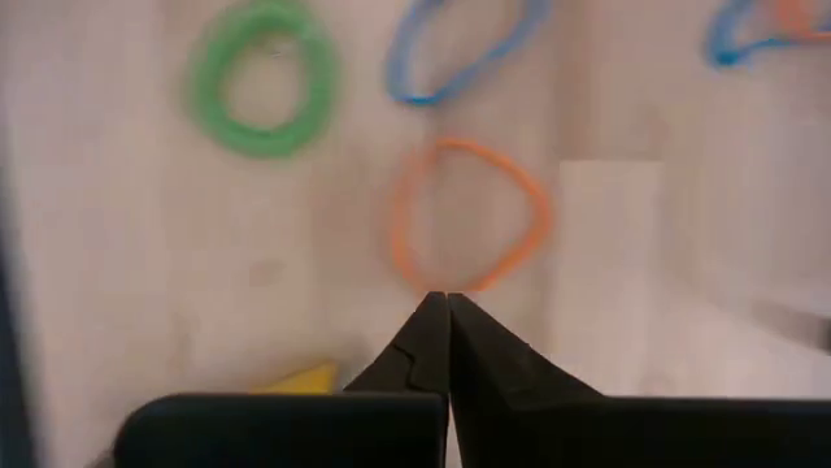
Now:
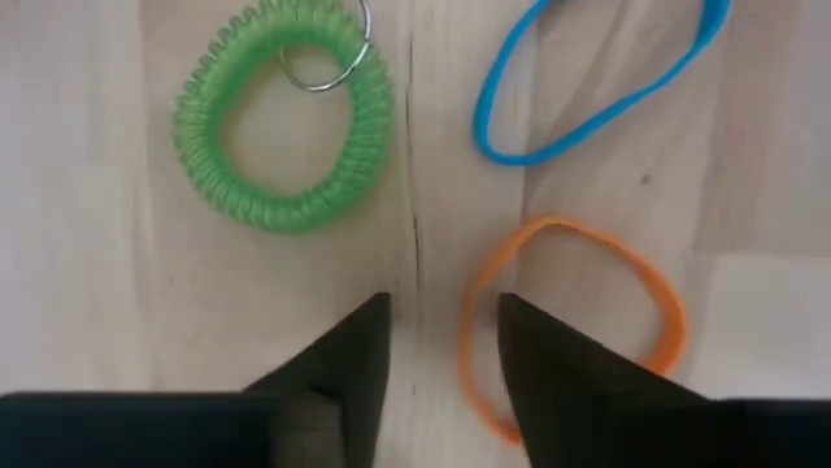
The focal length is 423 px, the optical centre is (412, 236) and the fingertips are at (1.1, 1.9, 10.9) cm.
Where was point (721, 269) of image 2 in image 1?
[566, 169]
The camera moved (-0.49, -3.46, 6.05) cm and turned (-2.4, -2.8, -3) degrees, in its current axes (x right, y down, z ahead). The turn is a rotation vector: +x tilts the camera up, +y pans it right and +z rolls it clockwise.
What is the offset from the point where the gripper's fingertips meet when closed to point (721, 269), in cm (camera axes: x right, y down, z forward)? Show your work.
In image 1: (566, 169)
Lens distortion: small
Corrected for the turn = (566, 169) rotated by (2.4, 2.8, 3) degrees = (595, 158)
Disparity in x = 595 - 721 = -126 px
Pixels from centre = 595 - 412 = 183 px
Depth = (focal length * move right - pixels from centre * move ahead) / disparity = (423 * (-0.49) - 183 * 6.05) / (-126) = (-207.27 - 1107.15) / (-126) = -1314.42 / (-126) = 10.4 cm
Right of the camera = (x - centre x) * depth / focal length = (721 - 412) * 10.4 / 423 = 7.6 cm
Down from the camera = (y - centre y) * depth / focal length = (269 - 236) * 10.4 / 423 = 0.8 cm
Offset = (right, down, depth) - fingertips = (7.6, 0.8, 10.4) - (1.1, 1.9, 10.9) = (6.5, -1.1, -0.5) cm
Between the fingers? no
